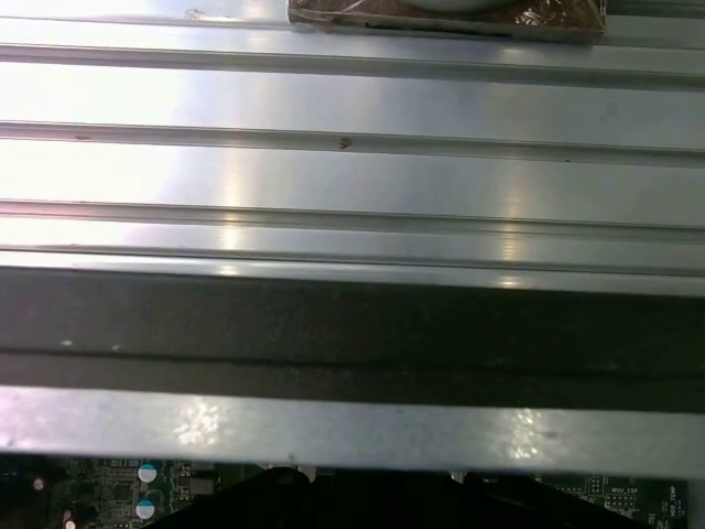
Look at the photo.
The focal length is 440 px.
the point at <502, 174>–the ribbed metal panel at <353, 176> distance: 0.076 m.
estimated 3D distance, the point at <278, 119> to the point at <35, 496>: 0.200 m.
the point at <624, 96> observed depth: 0.222 m.
